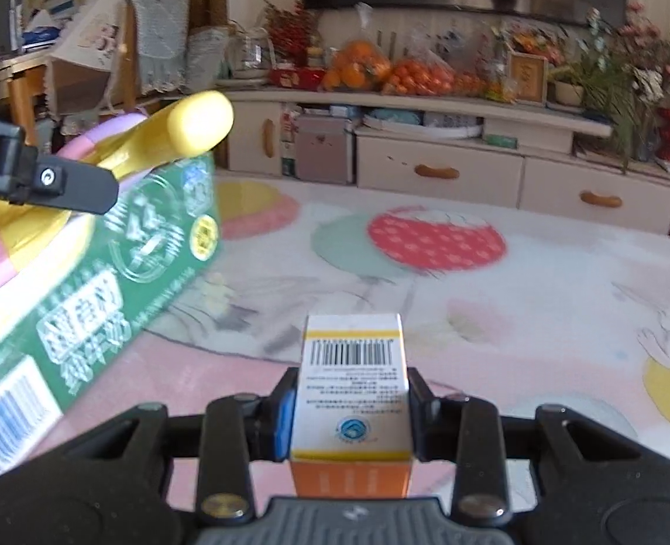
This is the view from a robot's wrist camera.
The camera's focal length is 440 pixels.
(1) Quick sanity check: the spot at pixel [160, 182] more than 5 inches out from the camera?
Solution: Yes
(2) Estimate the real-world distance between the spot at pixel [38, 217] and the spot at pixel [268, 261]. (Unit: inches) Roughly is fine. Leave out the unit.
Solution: 9
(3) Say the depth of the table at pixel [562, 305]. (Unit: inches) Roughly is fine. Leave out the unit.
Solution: 12
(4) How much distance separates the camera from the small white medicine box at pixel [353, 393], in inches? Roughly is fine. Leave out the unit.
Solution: 4
